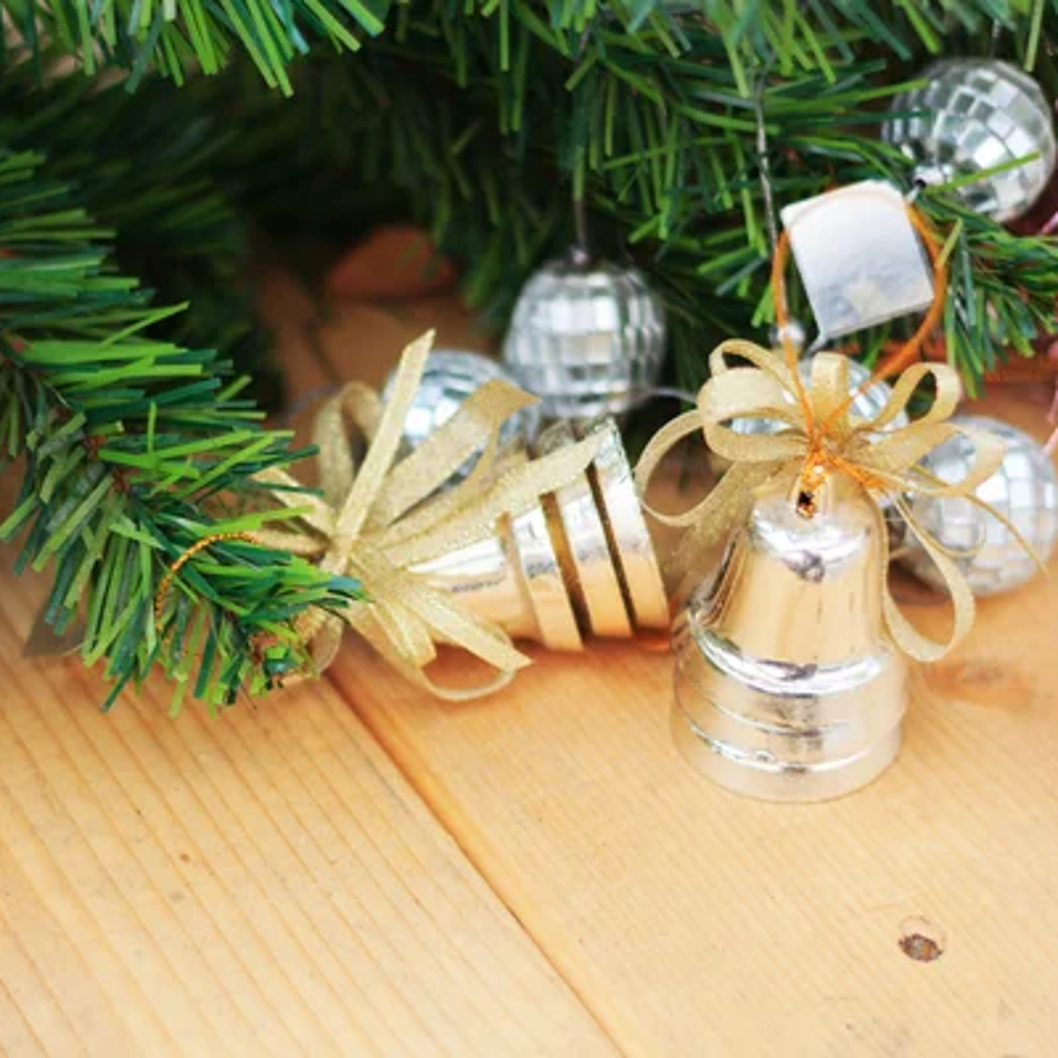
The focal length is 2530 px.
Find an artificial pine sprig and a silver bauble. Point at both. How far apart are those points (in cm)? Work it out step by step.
Artificial pine sprig: at (75, 390), depth ≈ 40.9 cm
Silver bauble: at (858, 406), depth ≈ 43.3 cm
Offset in the image plane ≈ 13.2 cm
Depth offset = 43.3 - 40.9 = 2.4 cm
Distance = √(offset in the image plane² + depth offset²) = √(13.2² + 2.4²) = 13.4 cm
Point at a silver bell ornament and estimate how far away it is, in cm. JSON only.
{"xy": [792, 654], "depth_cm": 40.8}
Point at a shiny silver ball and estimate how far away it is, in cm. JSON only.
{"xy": [982, 530], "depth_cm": 43.3}
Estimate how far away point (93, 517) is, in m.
0.403
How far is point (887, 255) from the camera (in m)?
0.413
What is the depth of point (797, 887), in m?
0.404
